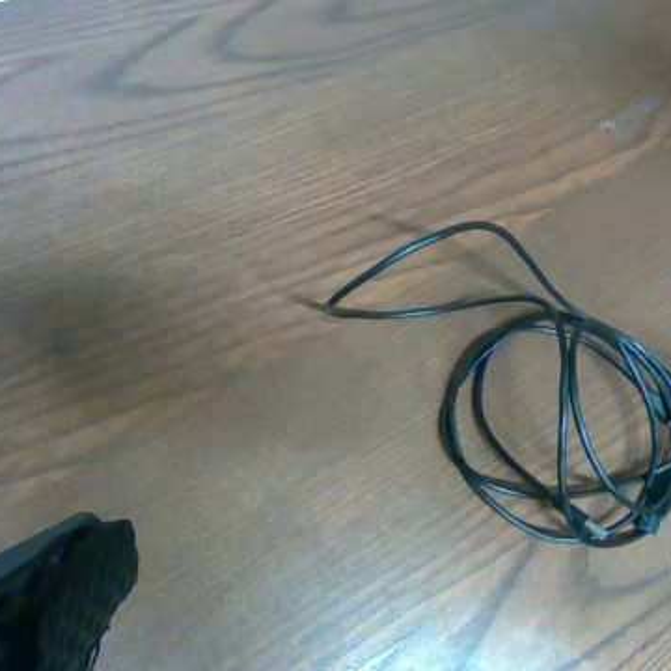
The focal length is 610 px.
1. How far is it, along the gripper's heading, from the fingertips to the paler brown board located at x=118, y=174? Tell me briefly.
Roughly 350mm ahead of the tips.
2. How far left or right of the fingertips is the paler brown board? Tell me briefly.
Something like 202mm to the left.
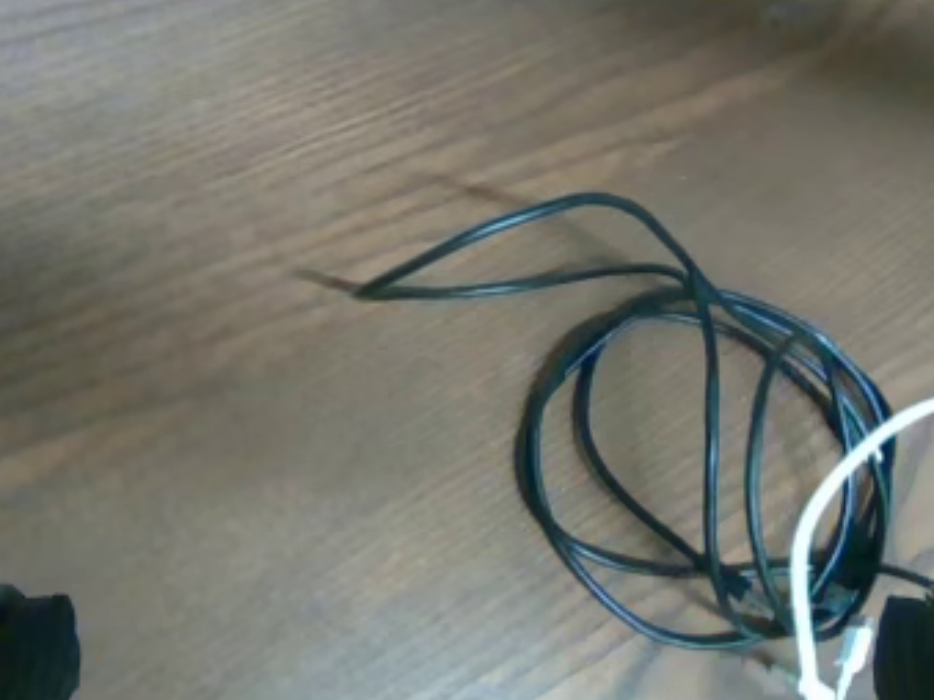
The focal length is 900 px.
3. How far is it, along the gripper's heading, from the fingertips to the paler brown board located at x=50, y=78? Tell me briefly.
Roughly 352mm ahead of the tips.
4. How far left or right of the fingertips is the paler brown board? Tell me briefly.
Something like 202mm to the left.
